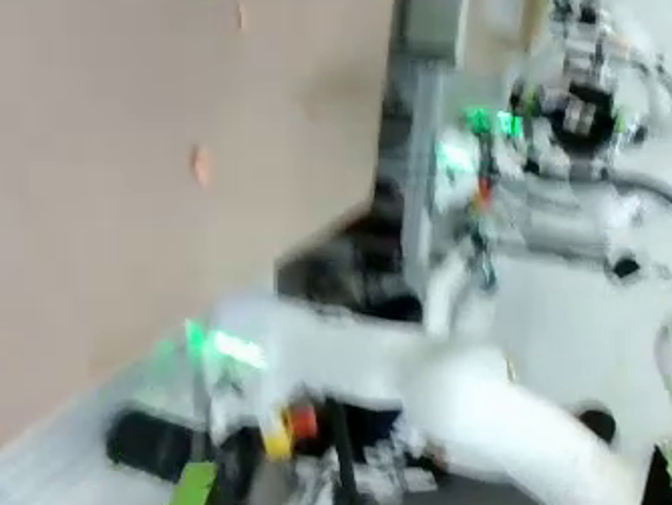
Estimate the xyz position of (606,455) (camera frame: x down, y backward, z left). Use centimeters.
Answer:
(25.5, -84.6, -33.5)

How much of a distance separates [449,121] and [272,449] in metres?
1.252

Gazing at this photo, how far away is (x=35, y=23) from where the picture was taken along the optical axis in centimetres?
42.4

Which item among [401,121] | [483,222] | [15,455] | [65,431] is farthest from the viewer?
[483,222]

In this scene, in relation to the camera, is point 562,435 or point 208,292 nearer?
point 208,292

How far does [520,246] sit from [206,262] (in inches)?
87.86

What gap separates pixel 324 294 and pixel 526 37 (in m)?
1.332

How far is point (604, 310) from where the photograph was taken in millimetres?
3838

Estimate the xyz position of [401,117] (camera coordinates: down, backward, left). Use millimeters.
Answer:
(-461, -2459, -219)

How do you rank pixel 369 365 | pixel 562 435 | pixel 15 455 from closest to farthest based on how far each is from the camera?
pixel 15 455, pixel 562 435, pixel 369 365

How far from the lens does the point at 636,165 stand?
0.831 metres

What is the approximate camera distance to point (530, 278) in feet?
13.129

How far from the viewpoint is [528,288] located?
13.214ft

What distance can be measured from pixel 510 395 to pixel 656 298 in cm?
319.9

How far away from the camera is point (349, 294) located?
110.58 inches

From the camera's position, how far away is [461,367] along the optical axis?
0.854 metres

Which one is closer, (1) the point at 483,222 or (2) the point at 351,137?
(2) the point at 351,137

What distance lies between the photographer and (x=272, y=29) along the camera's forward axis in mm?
711

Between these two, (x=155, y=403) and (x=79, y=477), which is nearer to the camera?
(x=79, y=477)

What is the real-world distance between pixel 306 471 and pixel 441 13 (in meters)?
2.591

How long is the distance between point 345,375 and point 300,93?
1.240 ft

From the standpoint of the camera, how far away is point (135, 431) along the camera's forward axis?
2.733 ft

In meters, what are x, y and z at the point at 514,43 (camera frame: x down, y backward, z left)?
(-0.693, -2.290, -0.576)
